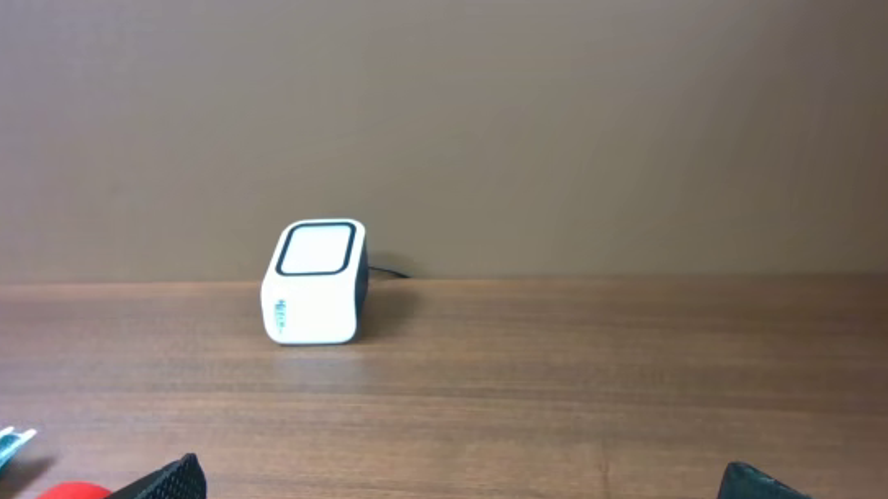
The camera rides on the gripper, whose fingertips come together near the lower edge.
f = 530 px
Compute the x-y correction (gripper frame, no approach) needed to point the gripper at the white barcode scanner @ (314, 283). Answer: Go 139 millimeters to the left and 126 millimeters down.
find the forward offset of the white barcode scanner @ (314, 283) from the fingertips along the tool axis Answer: Roughly 379 millimeters.
